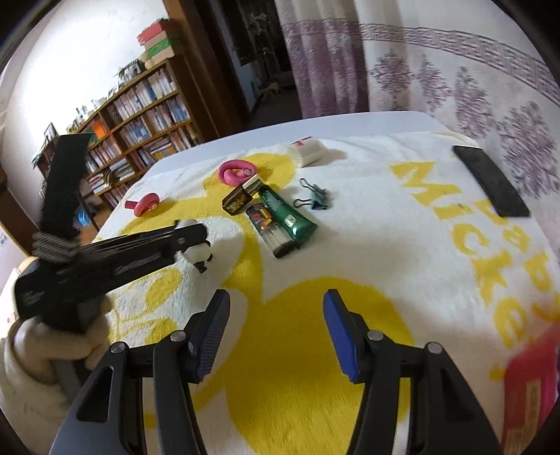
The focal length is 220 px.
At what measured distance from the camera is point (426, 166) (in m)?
0.230

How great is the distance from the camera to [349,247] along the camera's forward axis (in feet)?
0.617

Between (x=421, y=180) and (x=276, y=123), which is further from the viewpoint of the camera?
(x=276, y=123)

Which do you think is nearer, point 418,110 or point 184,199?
point 184,199

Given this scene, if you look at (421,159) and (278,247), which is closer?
(278,247)

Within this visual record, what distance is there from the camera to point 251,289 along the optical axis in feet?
0.612

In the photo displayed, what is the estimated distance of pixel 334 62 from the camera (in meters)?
0.432

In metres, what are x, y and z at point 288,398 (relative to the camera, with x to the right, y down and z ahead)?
(0.008, 0.109, 0.117)

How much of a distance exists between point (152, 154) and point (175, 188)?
159.6cm

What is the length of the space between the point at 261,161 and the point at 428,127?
35.8 centimetres

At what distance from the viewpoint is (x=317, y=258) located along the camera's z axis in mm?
190

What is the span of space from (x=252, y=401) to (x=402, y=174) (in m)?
0.290

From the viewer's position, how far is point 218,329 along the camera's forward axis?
0.318ft

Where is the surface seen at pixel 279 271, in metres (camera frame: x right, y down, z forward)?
(0.003, 0.029, 0.192)

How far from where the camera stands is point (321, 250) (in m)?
0.194

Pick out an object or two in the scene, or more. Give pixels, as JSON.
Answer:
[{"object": "red container", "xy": [532, 382]}]

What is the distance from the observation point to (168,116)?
4.204 ft

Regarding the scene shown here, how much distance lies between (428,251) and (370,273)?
63mm
